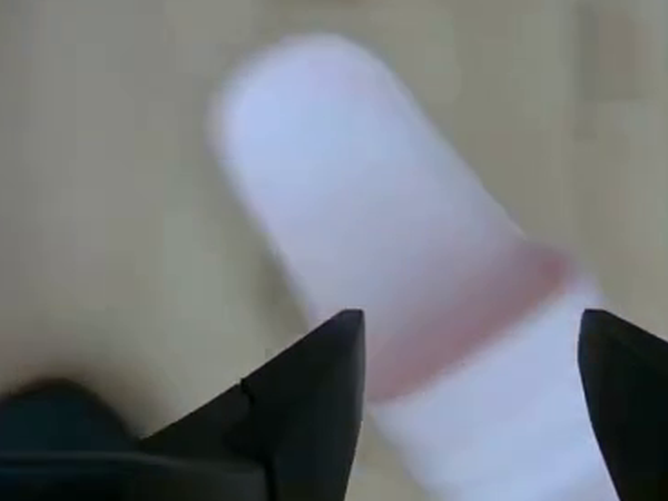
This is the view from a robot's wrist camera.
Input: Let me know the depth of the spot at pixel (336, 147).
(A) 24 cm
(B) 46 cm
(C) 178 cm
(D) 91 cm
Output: (A) 24 cm
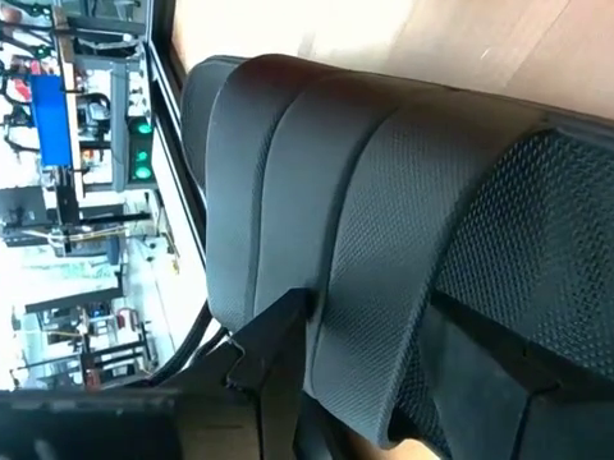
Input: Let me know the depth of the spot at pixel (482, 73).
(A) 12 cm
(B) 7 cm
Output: (A) 12 cm
